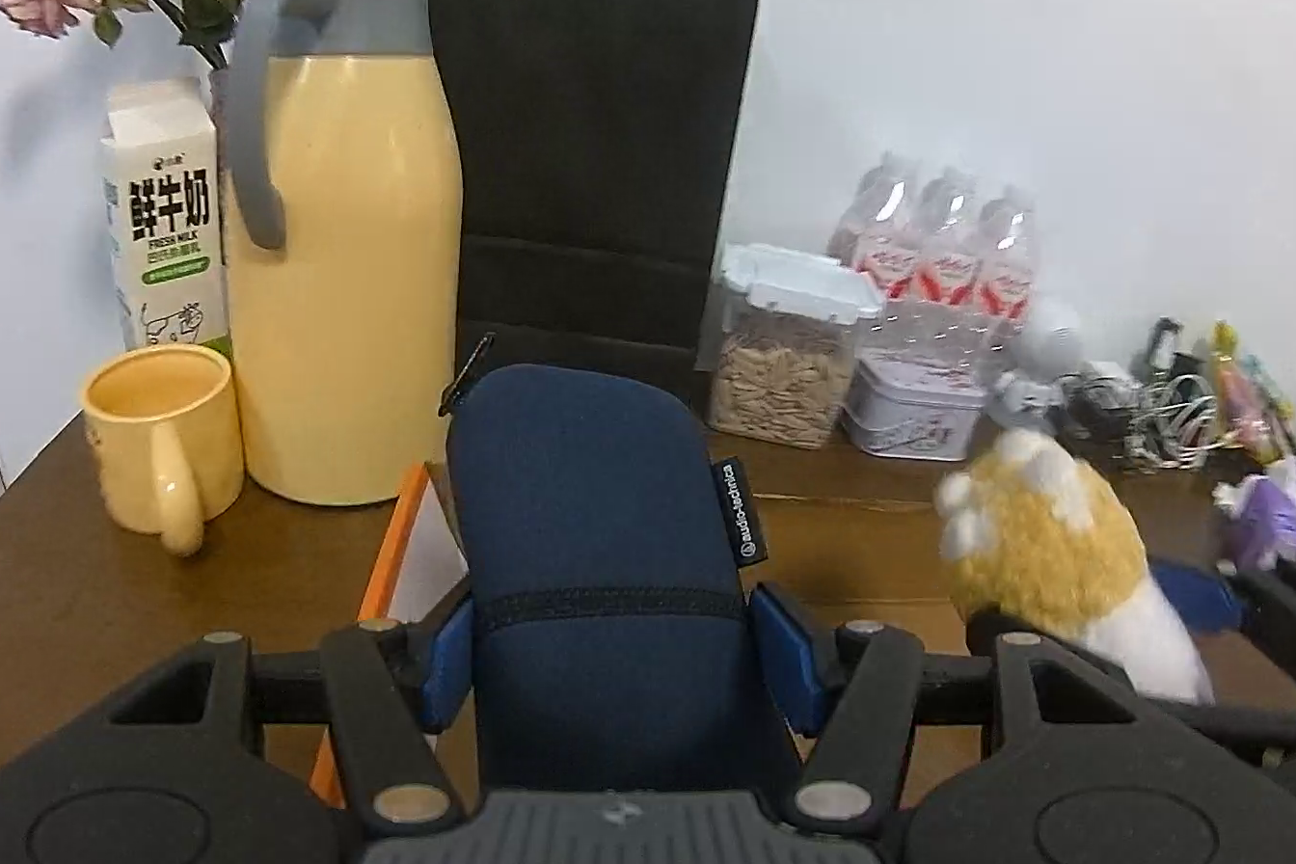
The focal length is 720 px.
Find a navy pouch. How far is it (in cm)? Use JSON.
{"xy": [592, 534], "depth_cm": 13.8}
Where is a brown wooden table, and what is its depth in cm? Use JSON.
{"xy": [52, 592], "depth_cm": 28.4}
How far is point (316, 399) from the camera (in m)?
0.363
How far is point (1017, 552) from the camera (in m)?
0.169
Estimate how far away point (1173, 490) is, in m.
0.572
